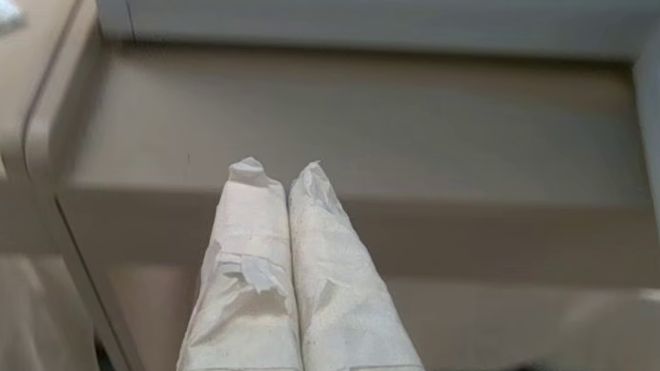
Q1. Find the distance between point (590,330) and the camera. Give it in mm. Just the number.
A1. 675

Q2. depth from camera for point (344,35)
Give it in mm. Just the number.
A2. 417

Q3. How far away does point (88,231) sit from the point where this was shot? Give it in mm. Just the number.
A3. 400

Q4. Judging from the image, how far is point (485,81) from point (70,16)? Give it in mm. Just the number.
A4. 281

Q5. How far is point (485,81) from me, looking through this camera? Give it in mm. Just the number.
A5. 426

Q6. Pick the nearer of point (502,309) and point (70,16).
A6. point (70,16)

